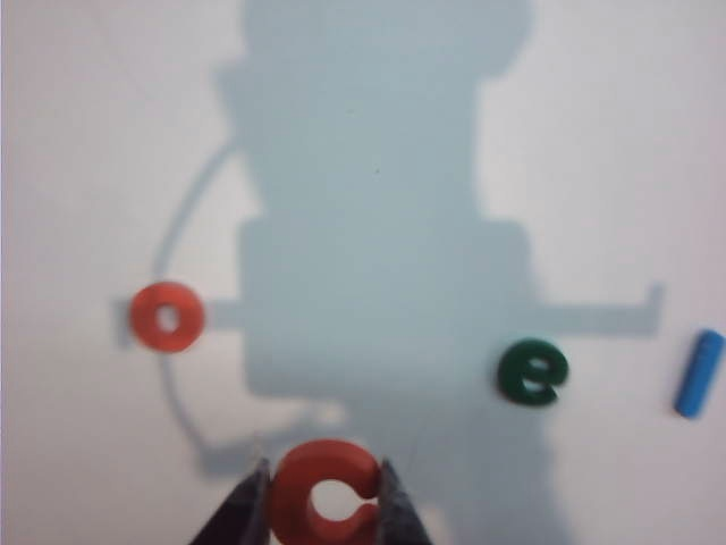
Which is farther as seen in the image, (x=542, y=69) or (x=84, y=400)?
(x=84, y=400)

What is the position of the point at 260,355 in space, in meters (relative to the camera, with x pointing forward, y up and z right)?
(0.181, -0.030, -0.038)

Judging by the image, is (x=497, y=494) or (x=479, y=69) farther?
(x=497, y=494)

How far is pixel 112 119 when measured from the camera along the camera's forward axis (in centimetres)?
16.3

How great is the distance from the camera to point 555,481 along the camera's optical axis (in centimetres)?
19.0

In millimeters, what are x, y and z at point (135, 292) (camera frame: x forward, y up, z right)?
(176, -7, -80)

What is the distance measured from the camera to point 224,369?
182mm

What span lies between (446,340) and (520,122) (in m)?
0.075

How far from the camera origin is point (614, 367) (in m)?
0.180

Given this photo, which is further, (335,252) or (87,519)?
(87,519)

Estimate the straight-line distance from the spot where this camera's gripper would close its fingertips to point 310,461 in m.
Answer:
0.007

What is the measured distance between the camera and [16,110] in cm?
16.3

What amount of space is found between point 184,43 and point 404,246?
9.2 cm

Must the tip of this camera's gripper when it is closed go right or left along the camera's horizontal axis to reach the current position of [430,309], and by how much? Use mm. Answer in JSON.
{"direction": "right", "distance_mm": 30}

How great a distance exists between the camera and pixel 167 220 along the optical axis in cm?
17.1

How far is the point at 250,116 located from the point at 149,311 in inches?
2.89

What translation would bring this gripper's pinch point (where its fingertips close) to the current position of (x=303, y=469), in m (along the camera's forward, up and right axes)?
(0.006, -0.002, -0.004)

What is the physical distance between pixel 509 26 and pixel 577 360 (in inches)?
4.37

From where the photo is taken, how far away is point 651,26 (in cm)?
15.4

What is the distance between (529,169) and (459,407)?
0.085 metres

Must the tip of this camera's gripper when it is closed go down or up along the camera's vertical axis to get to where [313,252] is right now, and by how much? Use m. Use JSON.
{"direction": "up", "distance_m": 0.043}

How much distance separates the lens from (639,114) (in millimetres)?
160

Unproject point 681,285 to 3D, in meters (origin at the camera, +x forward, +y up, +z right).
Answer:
(0.173, -0.005, 0.104)

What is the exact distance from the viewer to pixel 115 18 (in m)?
0.156
